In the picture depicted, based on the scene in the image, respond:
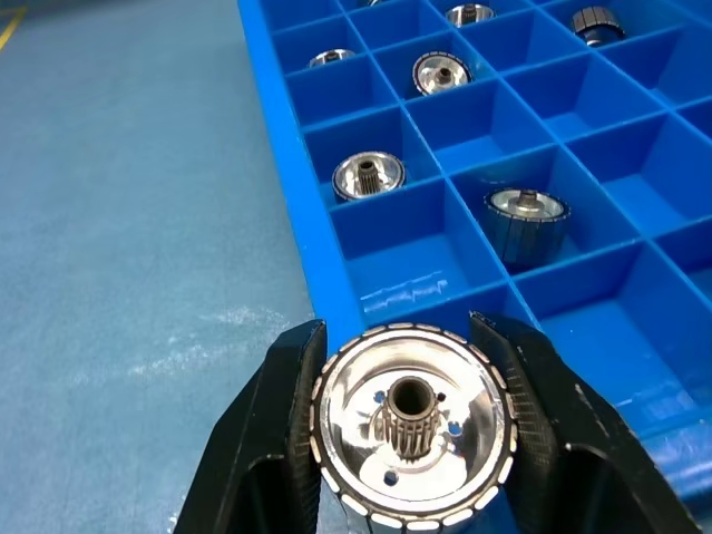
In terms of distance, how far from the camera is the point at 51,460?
0.569 feet

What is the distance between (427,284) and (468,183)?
4.7 centimetres

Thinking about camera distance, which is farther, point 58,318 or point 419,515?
point 58,318

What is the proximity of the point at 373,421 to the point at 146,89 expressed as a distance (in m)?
0.353

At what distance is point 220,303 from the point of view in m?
0.212

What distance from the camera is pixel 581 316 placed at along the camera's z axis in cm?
17.2

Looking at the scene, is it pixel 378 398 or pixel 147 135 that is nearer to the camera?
pixel 378 398

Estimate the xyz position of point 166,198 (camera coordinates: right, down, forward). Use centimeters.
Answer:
(-11.4, -4.1, 26.3)

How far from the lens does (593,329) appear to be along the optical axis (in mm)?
169

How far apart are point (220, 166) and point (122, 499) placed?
7.36 inches

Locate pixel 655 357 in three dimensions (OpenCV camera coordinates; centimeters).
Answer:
(11.2, 3.4, 16.1)

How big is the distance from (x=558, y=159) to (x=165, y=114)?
26.8 cm

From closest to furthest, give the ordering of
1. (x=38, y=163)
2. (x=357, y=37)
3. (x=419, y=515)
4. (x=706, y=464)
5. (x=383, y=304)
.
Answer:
(x=419, y=515) < (x=706, y=464) < (x=383, y=304) < (x=357, y=37) < (x=38, y=163)

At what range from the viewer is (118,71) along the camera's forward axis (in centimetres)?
36.4

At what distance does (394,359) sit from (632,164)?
0.184m

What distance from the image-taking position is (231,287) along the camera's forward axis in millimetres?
217

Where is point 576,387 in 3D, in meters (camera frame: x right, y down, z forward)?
(0.036, 0.020, 0.071)

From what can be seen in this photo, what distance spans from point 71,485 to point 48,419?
0.033m

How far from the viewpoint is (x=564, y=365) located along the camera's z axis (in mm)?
76

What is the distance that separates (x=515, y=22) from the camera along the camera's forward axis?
24.9 centimetres

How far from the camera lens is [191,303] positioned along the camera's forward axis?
21.4cm

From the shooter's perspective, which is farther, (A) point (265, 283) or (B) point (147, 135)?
(B) point (147, 135)

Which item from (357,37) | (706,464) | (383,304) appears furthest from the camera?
(357,37)
